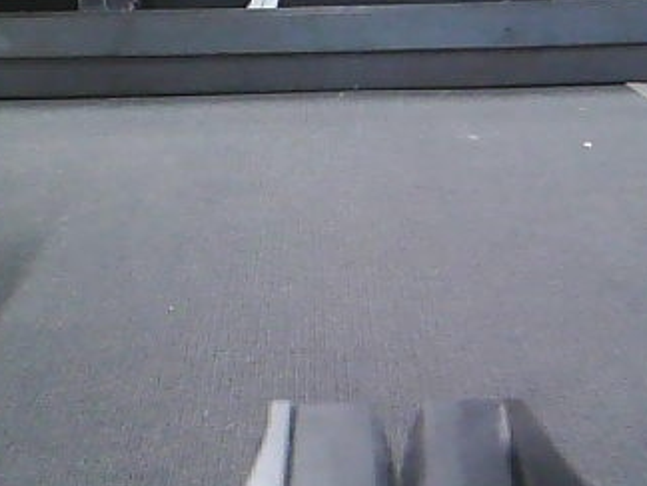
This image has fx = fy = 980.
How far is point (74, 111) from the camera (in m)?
0.910
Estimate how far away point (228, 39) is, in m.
0.939
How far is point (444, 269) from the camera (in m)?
0.573
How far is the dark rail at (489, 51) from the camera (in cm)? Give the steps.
Real size ~ 8.0 cm
Edges: (488, 4), (491, 86)
Size in pixels = sqrt((491 - 488)**2 + (86 - 4)**2) = 82 px
Distance from the camera = focal length * real size / size in pixels = 980 * 8.0 / 82 = 95.6 cm
